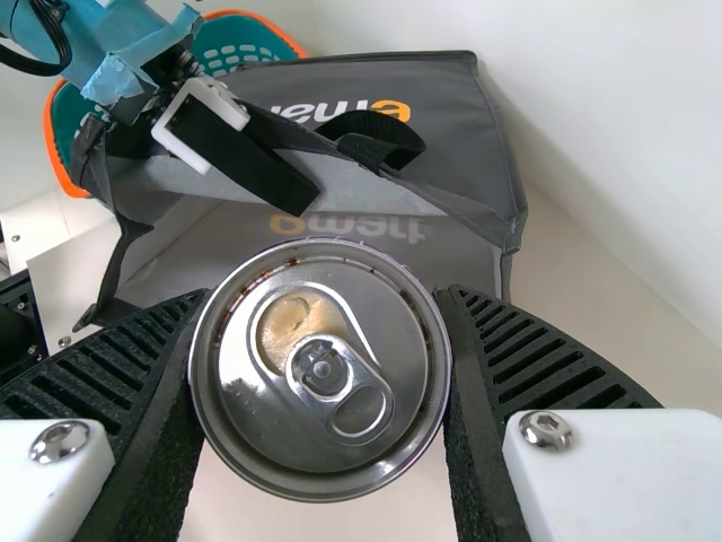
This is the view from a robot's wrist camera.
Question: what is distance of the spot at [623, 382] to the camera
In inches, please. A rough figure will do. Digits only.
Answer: 3

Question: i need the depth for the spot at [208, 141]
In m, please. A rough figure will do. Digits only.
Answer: 0.23

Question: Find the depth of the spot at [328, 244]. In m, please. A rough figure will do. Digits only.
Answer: 0.10

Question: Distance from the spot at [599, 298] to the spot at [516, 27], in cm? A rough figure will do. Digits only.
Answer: 30

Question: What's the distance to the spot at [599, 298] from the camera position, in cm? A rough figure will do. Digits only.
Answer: 47

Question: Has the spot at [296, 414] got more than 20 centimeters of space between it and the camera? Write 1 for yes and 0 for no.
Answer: 0

